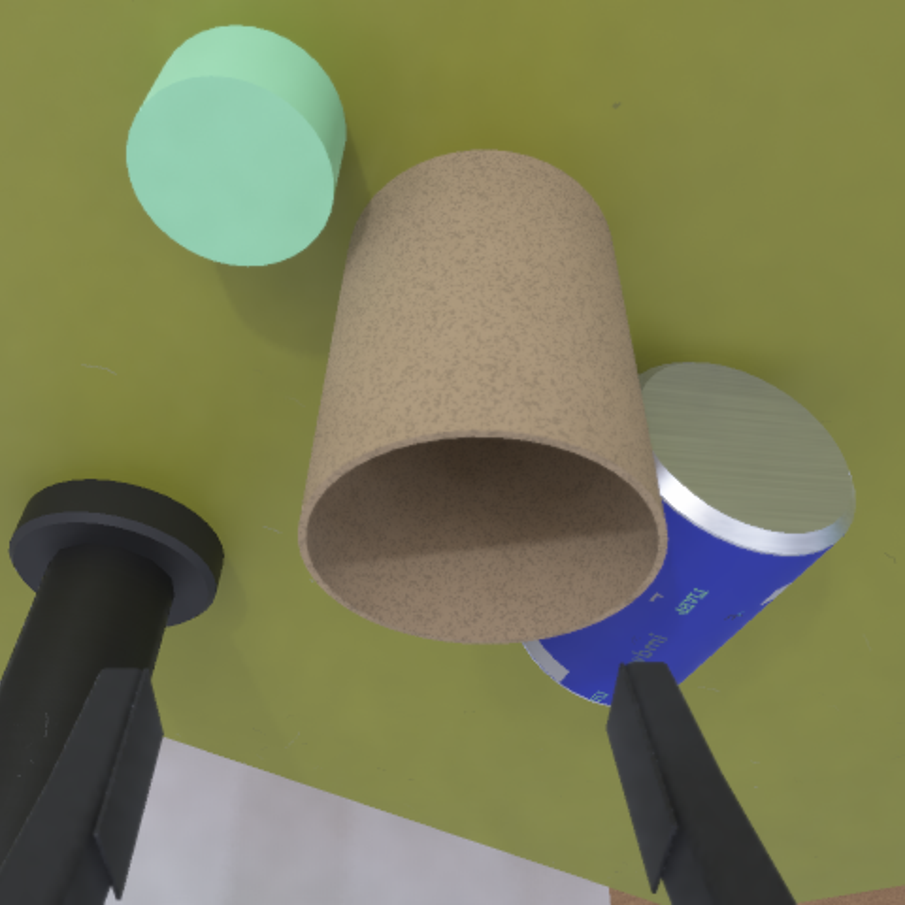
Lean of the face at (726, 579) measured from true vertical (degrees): 86 deg
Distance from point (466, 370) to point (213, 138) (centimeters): 8.6 cm
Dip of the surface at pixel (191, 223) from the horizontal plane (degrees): 0 deg
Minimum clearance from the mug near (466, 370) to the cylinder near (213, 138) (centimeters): 1.3 cm
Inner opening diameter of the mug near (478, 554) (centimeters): 7.7 cm
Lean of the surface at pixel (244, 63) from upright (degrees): 0 deg
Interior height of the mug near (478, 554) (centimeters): 10.0 cm
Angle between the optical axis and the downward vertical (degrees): 48 deg
